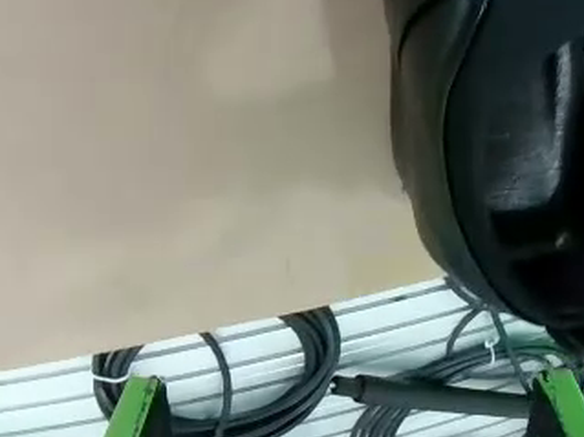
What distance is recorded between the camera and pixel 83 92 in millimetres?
199

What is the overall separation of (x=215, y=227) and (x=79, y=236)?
0.05 m

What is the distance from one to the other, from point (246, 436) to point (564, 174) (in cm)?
40.8

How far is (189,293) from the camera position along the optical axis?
255 millimetres

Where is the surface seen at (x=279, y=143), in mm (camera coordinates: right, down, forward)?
(-4, -26, 225)

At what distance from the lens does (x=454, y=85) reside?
13.0 centimetres

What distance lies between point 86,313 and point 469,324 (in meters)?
0.36

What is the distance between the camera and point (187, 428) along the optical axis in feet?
1.64

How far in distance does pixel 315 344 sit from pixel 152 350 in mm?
118

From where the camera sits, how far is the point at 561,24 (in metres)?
0.12

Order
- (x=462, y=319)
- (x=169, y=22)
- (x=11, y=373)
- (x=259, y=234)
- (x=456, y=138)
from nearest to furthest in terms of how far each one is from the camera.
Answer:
(x=456, y=138)
(x=169, y=22)
(x=259, y=234)
(x=11, y=373)
(x=462, y=319)

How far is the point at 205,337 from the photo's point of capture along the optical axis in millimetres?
457

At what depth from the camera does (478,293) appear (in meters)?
0.17

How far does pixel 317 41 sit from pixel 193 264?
0.314 ft

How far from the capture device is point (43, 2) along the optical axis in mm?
180

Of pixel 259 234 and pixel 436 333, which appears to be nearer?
pixel 259 234

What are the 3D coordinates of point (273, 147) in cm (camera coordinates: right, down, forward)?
(-0.6, -2.4, 22.5)

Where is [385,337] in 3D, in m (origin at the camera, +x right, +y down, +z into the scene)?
(0.073, 0.094, 0.512)

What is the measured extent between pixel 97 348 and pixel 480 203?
0.18 meters

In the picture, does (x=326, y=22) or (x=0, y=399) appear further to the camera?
(x=0, y=399)

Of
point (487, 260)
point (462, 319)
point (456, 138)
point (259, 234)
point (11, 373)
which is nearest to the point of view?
point (456, 138)

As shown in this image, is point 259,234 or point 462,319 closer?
point 259,234

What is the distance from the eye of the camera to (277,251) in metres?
0.25
